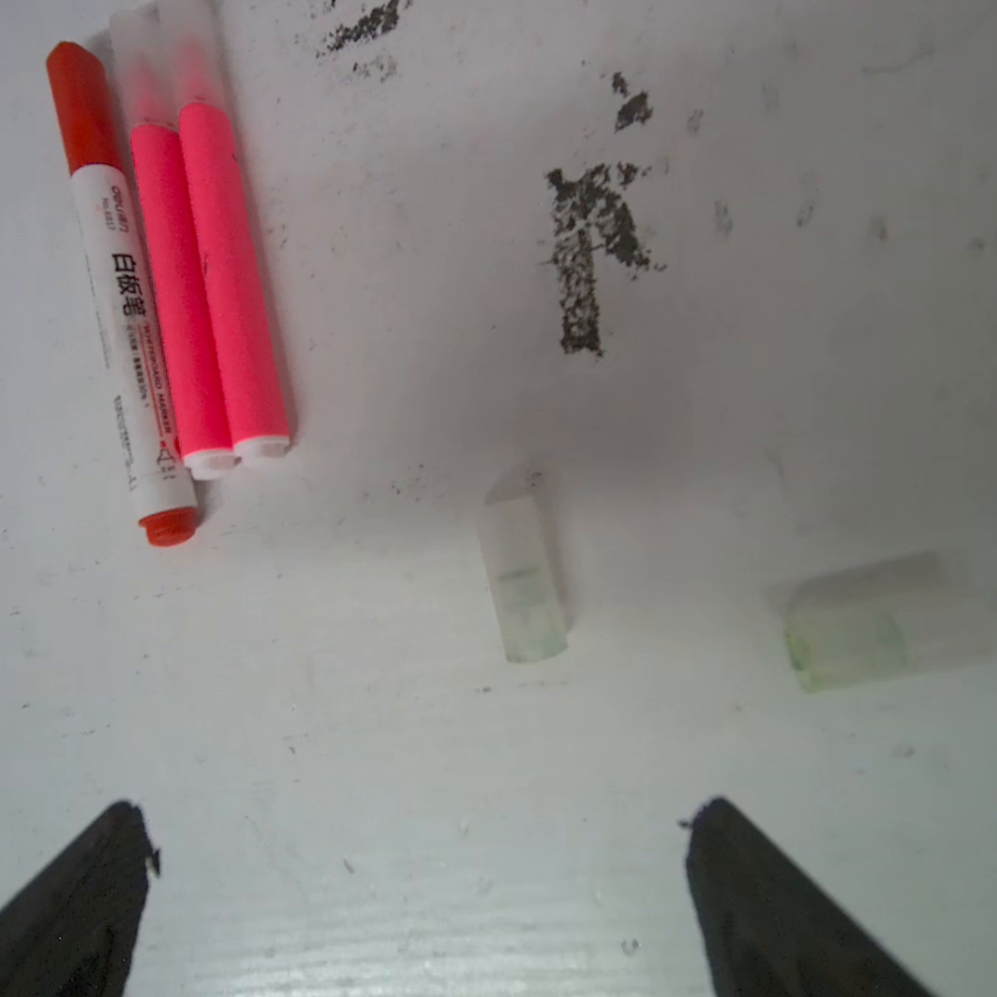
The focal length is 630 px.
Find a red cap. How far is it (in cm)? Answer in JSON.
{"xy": [79, 76], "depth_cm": 18.8}
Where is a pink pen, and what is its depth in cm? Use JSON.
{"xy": [185, 13], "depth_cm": 18.9}
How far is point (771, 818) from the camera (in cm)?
14.3
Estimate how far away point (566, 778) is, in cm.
15.5
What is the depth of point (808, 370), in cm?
14.6
